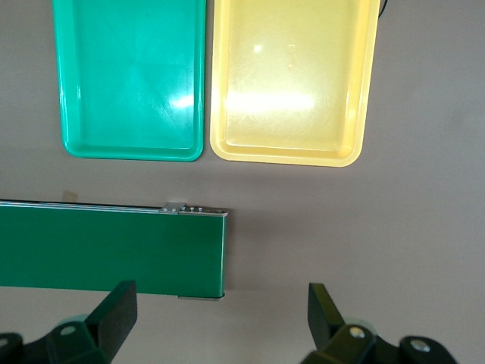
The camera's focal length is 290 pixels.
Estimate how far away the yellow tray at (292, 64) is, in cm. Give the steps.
Real span ≈ 26.5 cm
Edges: (212, 77), (369, 83)
Span in the image = √((369 - 212)² + (83 - 77)²) = 157 px
Depth = focal length · real span / span in the image = 290 · 26.5 / 157 = 48.9 cm
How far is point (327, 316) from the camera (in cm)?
11.6
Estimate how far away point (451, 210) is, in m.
0.551
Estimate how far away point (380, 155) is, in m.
0.535
